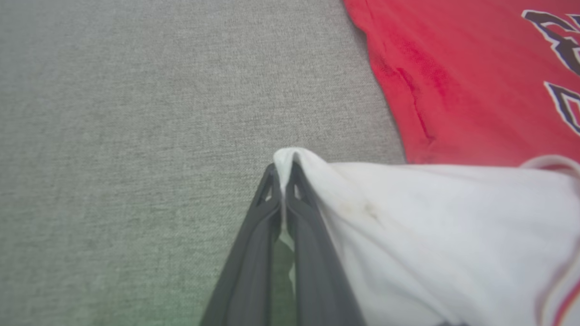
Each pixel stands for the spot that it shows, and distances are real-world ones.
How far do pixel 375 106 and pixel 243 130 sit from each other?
7.3cm

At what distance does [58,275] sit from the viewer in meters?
0.093

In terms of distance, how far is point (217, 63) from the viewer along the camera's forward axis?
5.58 inches

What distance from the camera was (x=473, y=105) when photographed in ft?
0.401

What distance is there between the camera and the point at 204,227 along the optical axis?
0.329 ft

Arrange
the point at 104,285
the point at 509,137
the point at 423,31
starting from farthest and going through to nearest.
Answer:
the point at 423,31
the point at 509,137
the point at 104,285

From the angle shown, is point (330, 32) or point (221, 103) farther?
point (330, 32)

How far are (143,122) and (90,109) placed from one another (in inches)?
1.42

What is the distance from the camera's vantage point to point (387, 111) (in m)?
0.124

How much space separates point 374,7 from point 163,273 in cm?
20.4

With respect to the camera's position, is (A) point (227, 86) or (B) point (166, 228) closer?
(B) point (166, 228)

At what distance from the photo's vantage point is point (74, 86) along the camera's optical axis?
0.137m

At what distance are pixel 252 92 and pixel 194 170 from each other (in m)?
0.053

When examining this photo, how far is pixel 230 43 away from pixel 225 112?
0.058 m

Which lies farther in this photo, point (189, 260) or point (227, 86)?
point (227, 86)

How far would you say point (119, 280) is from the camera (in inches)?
3.63

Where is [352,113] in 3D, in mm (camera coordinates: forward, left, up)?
(124, -34, 27)

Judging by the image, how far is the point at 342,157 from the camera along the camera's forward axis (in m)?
0.114

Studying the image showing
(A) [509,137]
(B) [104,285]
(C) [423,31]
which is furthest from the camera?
(C) [423,31]

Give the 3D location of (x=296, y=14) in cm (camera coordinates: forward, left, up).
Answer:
(16.5, -0.5, 10.9)

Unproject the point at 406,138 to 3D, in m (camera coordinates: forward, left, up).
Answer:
(0.116, -0.059, 0.013)

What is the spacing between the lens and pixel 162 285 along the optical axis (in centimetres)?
9.2

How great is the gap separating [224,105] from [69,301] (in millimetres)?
106
